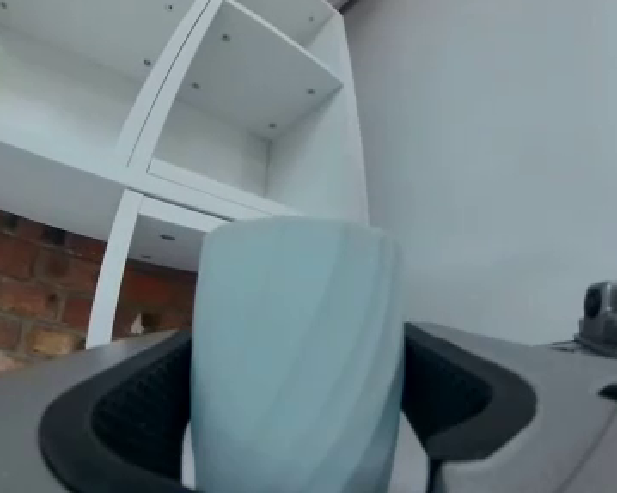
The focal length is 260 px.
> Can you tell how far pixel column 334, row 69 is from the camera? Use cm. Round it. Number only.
45
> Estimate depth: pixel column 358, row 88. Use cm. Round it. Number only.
90
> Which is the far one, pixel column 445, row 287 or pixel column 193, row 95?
pixel column 445, row 287
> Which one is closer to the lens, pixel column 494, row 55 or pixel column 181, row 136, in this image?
pixel column 181, row 136
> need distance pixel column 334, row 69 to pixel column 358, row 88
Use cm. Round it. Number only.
54
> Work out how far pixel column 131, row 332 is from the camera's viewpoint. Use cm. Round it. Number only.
39
